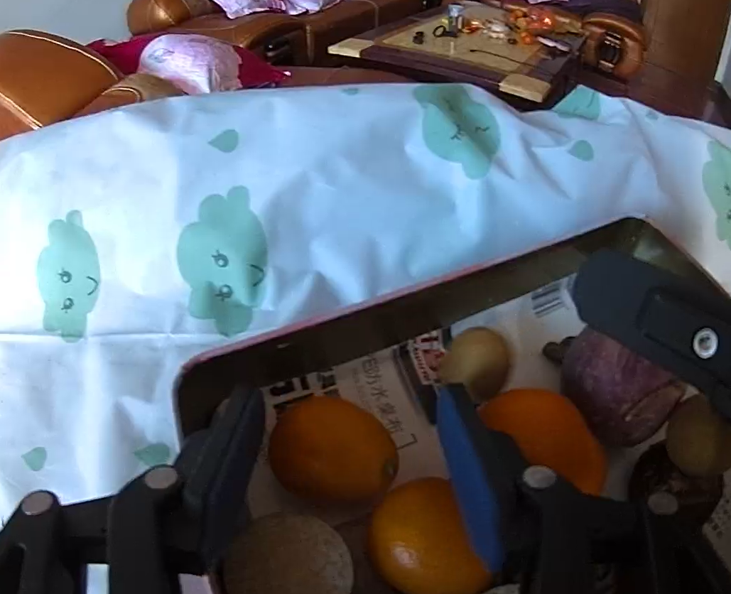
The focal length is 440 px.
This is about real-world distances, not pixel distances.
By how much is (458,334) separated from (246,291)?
0.093 metres

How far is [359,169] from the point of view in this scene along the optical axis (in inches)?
7.17

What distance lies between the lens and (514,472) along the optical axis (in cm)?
7.9

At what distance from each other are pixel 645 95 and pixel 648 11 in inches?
46.38

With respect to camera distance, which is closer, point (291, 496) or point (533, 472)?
point (533, 472)

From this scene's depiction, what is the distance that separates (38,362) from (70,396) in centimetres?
3.4

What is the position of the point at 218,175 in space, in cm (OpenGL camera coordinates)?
(-6.6, 5.5, -18.3)

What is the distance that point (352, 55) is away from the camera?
53.61 inches

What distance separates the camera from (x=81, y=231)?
0.187 m

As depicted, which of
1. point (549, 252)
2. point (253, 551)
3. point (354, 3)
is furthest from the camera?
point (354, 3)

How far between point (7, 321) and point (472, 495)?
0.245 meters

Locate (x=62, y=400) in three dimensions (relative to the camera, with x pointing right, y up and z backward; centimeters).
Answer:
(-13.4, -4.7, -15.6)

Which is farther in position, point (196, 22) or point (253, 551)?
point (196, 22)

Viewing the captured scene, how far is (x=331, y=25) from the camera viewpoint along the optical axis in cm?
194.7

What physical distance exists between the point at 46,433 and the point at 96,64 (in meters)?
1.054

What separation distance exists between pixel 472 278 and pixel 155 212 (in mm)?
144

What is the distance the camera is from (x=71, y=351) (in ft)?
0.570

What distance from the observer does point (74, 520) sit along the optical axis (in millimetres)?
63

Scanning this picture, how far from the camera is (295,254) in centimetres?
18.9

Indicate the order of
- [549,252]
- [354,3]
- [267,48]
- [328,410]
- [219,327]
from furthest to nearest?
[354,3] → [267,48] → [219,327] → [549,252] → [328,410]

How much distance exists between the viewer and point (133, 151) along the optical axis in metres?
0.185

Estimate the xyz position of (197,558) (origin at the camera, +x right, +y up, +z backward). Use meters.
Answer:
(-0.028, -0.045, -0.061)

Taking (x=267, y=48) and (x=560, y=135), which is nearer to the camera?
(x=560, y=135)
